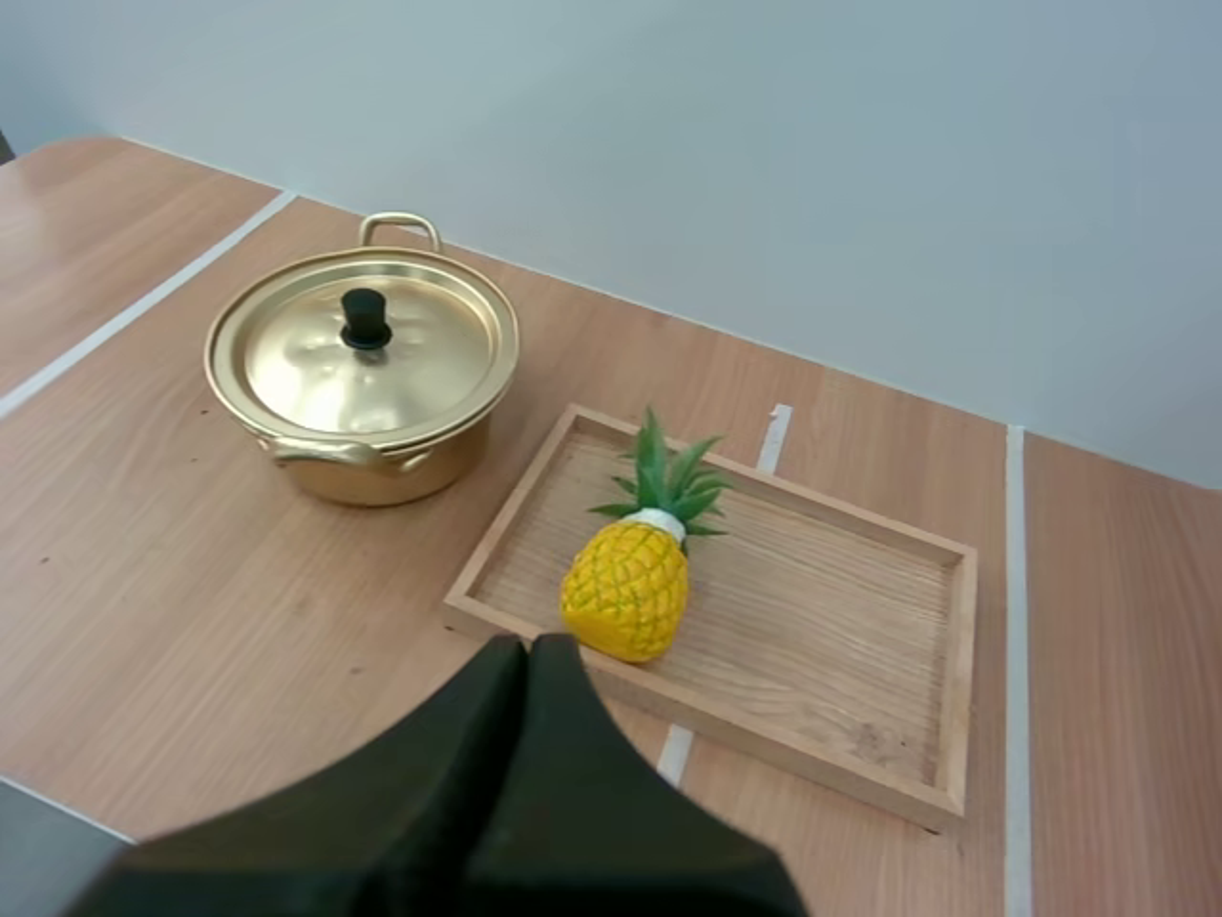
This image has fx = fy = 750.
Q: To bring the tray at pixel (821, 612) to the middle of the view, should the image content be dragged left or right?
A: left
Q: From the camera's view, which side of the lid should you push, left or right, to slide it toward the pineapple?
A: left
Q: If the arm carries something sideways from the pineapple to the lid, which direction does it move across the picture, left or right?
A: left
Q: If you stood beside the camera facing the same way as the lens, which side is the tray at pixel (821, 612) on, left or right?
A: right
